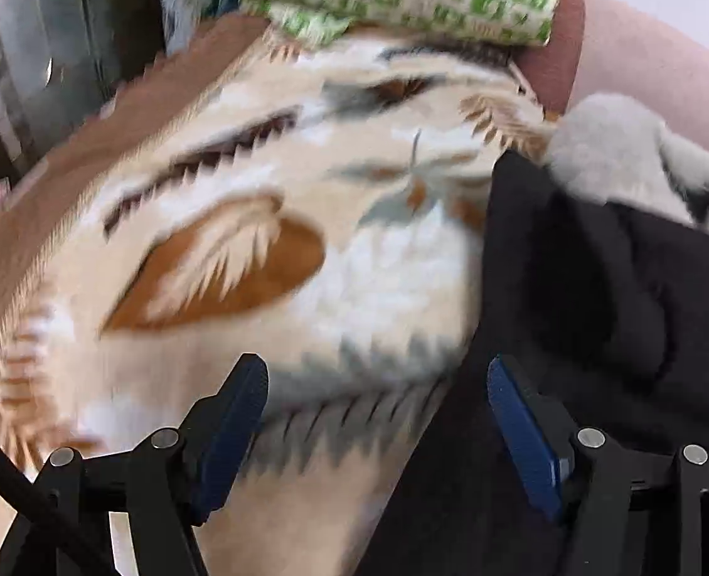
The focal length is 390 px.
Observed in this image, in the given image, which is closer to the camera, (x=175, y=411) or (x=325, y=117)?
(x=175, y=411)

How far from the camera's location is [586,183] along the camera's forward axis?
0.939ft

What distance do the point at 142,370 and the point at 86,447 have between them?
6.1 centimetres

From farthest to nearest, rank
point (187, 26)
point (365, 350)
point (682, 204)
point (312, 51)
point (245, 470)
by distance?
1. point (187, 26)
2. point (312, 51)
3. point (682, 204)
4. point (365, 350)
5. point (245, 470)

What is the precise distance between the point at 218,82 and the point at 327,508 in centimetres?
47.1

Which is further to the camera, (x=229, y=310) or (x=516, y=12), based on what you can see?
(x=516, y=12)

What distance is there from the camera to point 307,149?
1.135 feet

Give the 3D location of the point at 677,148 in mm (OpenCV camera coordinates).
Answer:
(377, -157, 312)

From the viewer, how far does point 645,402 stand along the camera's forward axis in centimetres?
14.6

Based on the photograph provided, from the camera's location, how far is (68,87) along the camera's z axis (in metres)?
0.572

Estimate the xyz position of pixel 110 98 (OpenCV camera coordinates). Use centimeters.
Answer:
(-58.7, -42.9, 70.0)

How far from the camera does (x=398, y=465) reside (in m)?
0.185

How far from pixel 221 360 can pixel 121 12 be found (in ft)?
2.856

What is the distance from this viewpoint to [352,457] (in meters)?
0.185

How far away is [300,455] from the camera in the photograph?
18.3 cm

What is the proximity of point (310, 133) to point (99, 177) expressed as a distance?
21.4 cm

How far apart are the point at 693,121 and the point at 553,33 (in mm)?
295

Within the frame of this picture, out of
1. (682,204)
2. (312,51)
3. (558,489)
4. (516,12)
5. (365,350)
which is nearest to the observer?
(558,489)

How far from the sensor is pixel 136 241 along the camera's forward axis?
25.4 cm

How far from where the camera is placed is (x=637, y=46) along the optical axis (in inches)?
16.04

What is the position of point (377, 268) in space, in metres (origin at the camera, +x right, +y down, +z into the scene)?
(0.015, -0.013, 0.260)

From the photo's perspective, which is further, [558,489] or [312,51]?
[312,51]

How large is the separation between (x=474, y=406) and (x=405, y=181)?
211 millimetres
